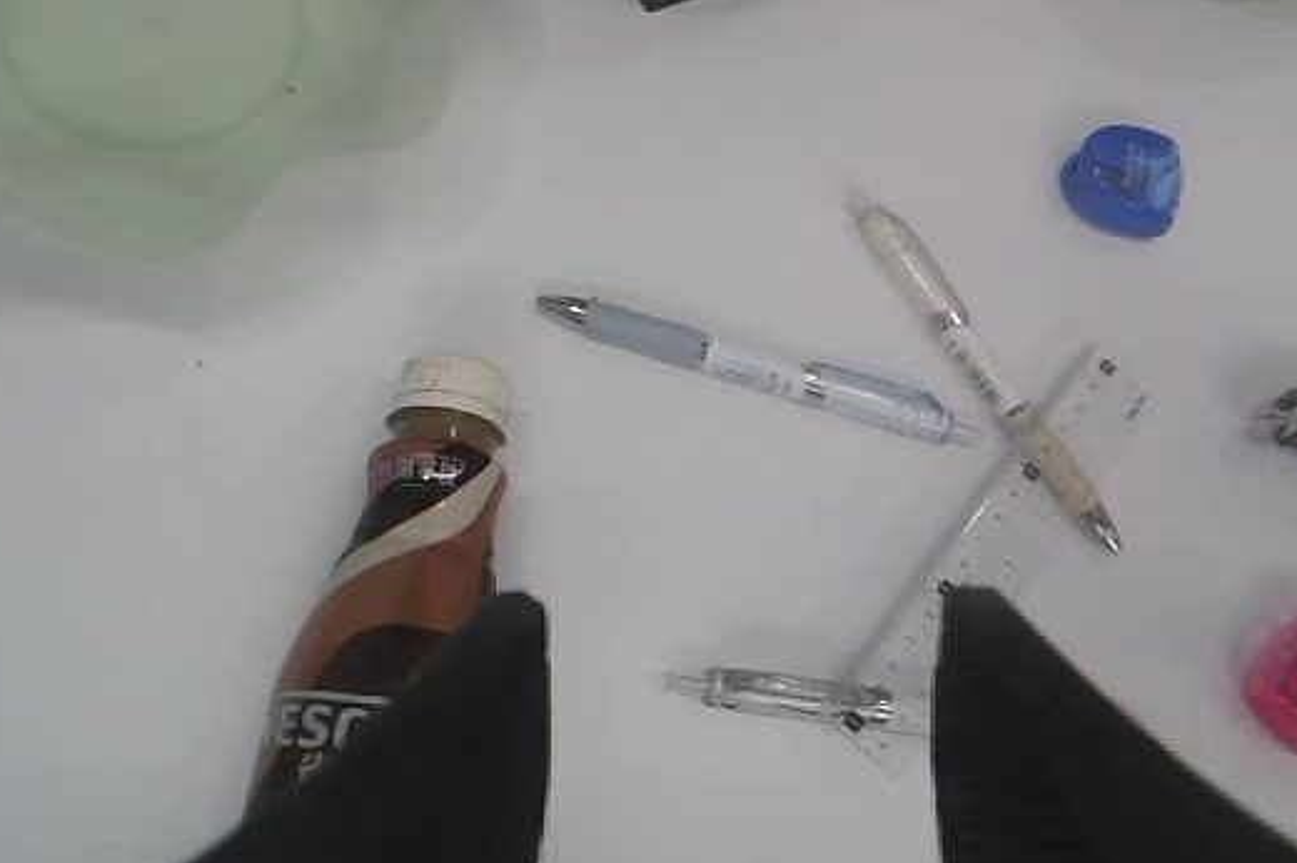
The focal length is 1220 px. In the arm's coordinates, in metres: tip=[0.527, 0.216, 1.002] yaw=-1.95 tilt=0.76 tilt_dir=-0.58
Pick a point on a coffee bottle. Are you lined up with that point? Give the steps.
Coffee bottle: at (412, 577)
Spot straight below the gripper: (564, 780)
Gap right in the image ≈ -0.045 m
Gap up in the image ≈ 0.045 m
Image right, in the arm's axes = (cos(yaw), sin(yaw)) = (cos(-1.95), sin(-1.95)) = (-0.370, -0.929)
Image up, in the arm's axes = (-sin(yaw), cos(yaw)) = (0.929, -0.370)
Move = gap right × image right + gap up × image up = -0.045 × (-0.370, -0.929) + 0.045 × (0.929, -0.370) = (0.058, 0.025) m
Target = tip + move = (0.527, 0.216) + (0.058, 0.025) = (0.585, 0.241) m
Distance to move = √(0.058² + 0.025²) = 0.063 m
Lined up (within 0.02 m)? 0.063 ≥ 0.02, so no
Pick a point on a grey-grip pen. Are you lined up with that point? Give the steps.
Grey-grip pen: at (879, 402)
Spot straight below the gripper: (564, 780)
Gap right in the image ≈ 0.093 m
Gap up in the image ≈ 0.117 m
Image right, in the arm's axes = (cos(yaw), sin(yaw)) = (cos(-1.95), sin(-1.95)) = (-0.370, -0.929)
Image up, in the arm's axes = (-sin(yaw), cos(yaw)) = (0.929, -0.370)
Move = gap right × image right + gap up × image up = 0.093 × (-0.370, -0.929) + 0.117 × (0.929, -0.370) = (0.074, -0.130) m
Target = tip + move = (0.527, 0.216) + (0.074, -0.130) = (0.601, 0.086) m
Distance to move = √(0.074² + (-0.130)²) = 0.150 m
Lined up (within 0.02 m)? 0.150 ≥ 0.02, so no
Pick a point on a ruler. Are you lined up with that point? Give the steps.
Ruler: at (1011, 527)
Spot straight below the gripper: (564, 780)
Gap right in the image ≈ 0.134 m
Gap up in the image ≈ 0.077 m
Image right, in the arm's axes = (cos(yaw), sin(yaw)) = (cos(-1.95), sin(-1.95)) = (-0.370, -0.929)
Image up, in the arm's axes = (-sin(yaw), cos(yaw)) = (0.929, -0.370)
Move = gap right × image right + gap up × image up = 0.134 × (-0.370, -0.929) + 0.077 × (0.929, -0.370) = (0.022, -0.153) m
Target = tip + move = (0.527, 0.216) + (0.022, -0.153) = (0.549, 0.063) m
Distance to move = √(0.022² + (-0.153)²) = 0.155 m
Lined up (within 0.02 m)? 0.155 ≥ 0.02, so no
